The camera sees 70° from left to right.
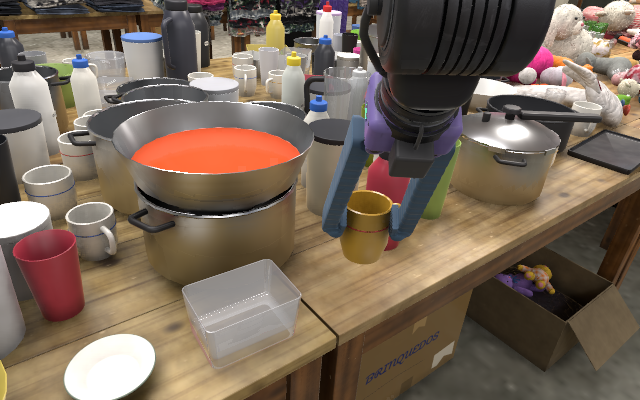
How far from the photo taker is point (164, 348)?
64.3 cm

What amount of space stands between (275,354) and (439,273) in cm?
34.3

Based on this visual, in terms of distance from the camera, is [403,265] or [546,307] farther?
[546,307]

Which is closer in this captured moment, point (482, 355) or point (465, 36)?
point (465, 36)

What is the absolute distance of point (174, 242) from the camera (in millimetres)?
704

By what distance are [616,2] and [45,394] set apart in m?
3.973

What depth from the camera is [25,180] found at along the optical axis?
33.93 inches

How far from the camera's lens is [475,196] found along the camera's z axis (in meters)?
1.062

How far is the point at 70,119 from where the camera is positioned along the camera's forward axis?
1.370m

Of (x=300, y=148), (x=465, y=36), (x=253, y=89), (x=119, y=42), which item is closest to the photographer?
(x=465, y=36)

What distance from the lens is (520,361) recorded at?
1660mm

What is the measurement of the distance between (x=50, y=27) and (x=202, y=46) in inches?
65.66

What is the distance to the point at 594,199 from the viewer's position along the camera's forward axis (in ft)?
3.723

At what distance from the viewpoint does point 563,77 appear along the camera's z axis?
6.197 feet

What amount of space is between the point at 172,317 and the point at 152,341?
51 mm

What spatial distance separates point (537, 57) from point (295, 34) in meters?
3.037

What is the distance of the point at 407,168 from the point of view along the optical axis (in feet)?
1.238

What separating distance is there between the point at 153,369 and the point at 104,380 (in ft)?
0.196

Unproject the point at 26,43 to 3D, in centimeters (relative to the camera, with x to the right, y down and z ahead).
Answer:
(-353.2, -188.3, 548.8)

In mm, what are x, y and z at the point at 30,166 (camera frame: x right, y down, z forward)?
(-644, -75, 1015)

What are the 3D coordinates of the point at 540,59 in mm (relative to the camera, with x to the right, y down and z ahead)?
(985, -627, 2036)

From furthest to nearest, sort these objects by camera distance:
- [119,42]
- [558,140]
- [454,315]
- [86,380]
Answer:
[119,42] > [454,315] > [558,140] > [86,380]

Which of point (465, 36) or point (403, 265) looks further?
point (403, 265)
